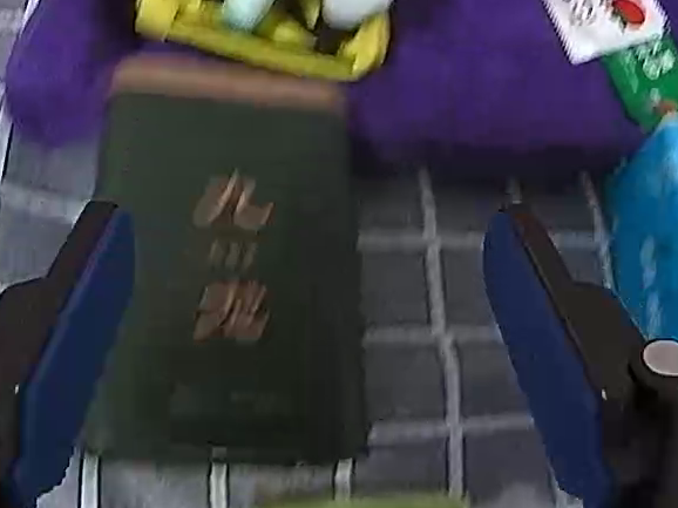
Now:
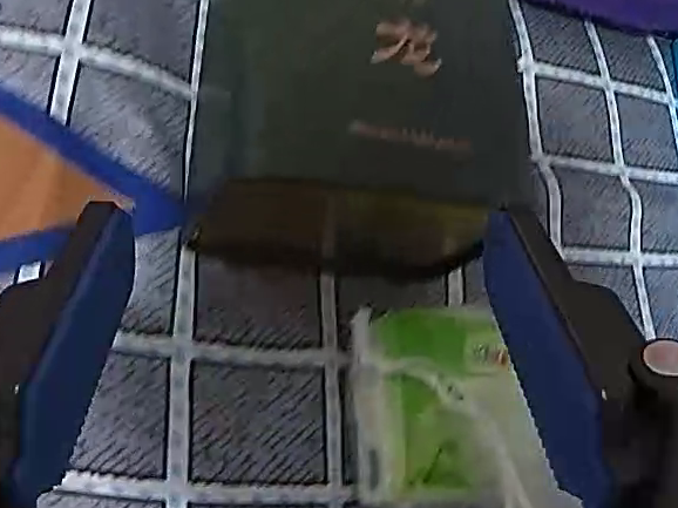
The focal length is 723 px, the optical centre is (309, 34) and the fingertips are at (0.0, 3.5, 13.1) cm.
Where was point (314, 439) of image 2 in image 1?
out of view
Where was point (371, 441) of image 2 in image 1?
out of view
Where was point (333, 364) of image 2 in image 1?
out of view
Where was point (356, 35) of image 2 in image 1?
[184, 306]
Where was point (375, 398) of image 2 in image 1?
out of view
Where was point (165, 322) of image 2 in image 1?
out of view
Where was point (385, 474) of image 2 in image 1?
out of view
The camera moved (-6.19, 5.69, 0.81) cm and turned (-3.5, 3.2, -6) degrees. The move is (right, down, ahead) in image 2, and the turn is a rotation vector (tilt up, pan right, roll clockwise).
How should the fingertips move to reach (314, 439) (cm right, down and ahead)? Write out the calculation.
In image 1: out of view, so can't triangulate
Depth by eye ~ 17.4 cm
Right of the camera ~ 0.1 cm
Down from the camera ~ 11.0 cm
Offset = (right, down, depth) - fingertips = (0.1, 11.0, 17.4) - (0.0, 3.5, 13.1) = (0.1, 7.5, 4.3) cm
Between the fingers? no
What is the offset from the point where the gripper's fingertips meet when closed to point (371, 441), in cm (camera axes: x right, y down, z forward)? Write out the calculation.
In image 1: out of view, so can't triangulate
Depth by eye ~ 16.8 cm
Right of the camera ~ 1.6 cm
Down from the camera ~ 10.7 cm
Offset = (right, down, depth) - fingertips = (1.6, 10.7, 16.8) - (0.0, 3.5, 13.1) = (1.6, 7.2, 3.7) cm
Between the fingers? no
